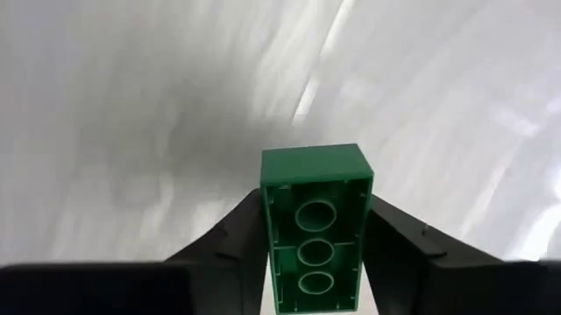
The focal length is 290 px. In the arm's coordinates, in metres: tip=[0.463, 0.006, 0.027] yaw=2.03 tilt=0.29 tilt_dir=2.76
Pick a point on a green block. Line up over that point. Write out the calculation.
Green block: pixel (316, 178)
Where the gripper would land: (308, 206)
Offset right in the picture: about -0.005 m, ignoring height (the point only appears right of the landing spot because of the viewpoint)
Offset up in the picture: about 0.017 m
Picture right, in the arm's axes = (cos(yaw), sin(yaw)) = (cos(2.03), sin(2.03)) = (-0.443, 0.896)
Picture up, in the arm's axes = (-sin(yaw), cos(yaw)) = (-0.896, -0.443)
Move = offset right * picture right + offset up * picture up = -0.005 * (-0.443, 0.896) + 0.017 * (-0.896, -0.443) = (-0.013, -0.012) m
New position = tip + move = (0.463, 0.006) + (-0.013, -0.012) = (0.450, -0.006) m
Length of the move = sqrt((-0.013)^2 + (-0.012)^2) = 0.018 m
Lined up before moving (within 0.02 m)? 0.018 < 0.02, so yes
